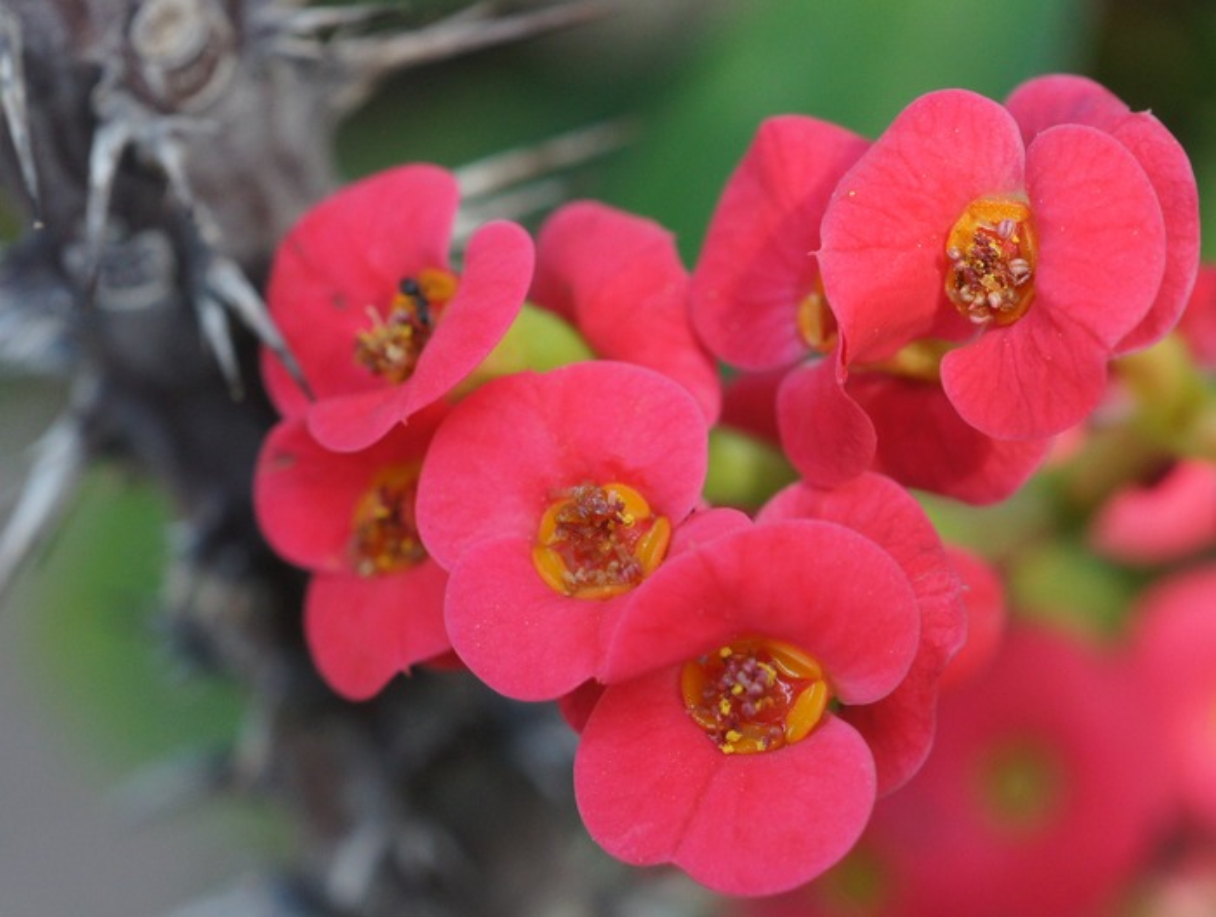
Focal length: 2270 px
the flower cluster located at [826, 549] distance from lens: 7.3 cm
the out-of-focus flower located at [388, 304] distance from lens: 8.8 cm
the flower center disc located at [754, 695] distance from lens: 7.7 cm
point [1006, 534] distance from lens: 10.1 cm
